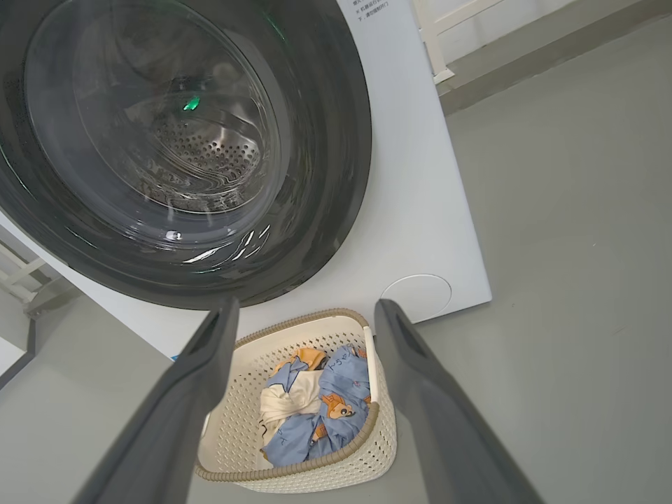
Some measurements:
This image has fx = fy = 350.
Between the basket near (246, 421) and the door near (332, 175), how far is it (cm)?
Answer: 41.3
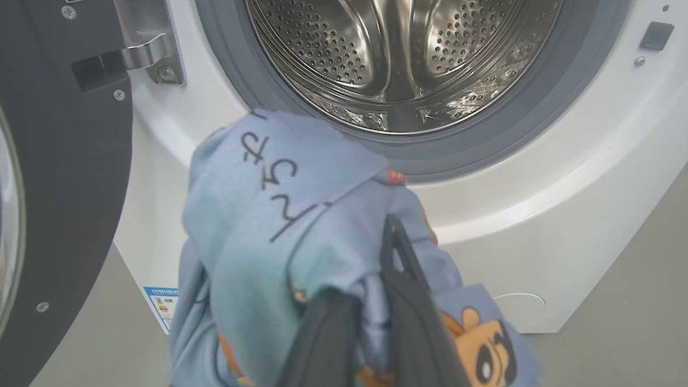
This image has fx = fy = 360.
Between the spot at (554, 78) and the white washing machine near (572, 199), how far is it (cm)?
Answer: 11.3
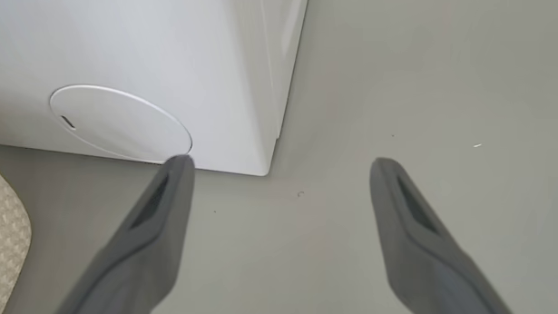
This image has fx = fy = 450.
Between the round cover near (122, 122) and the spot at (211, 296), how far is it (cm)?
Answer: 14.9
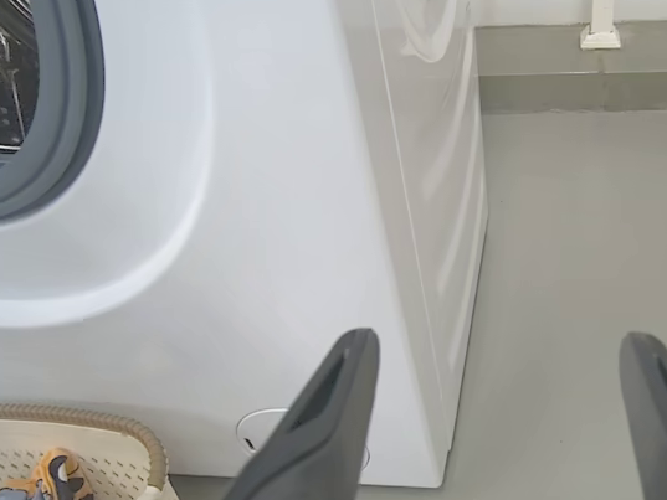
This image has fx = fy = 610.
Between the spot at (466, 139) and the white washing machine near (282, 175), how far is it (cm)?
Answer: 31.7
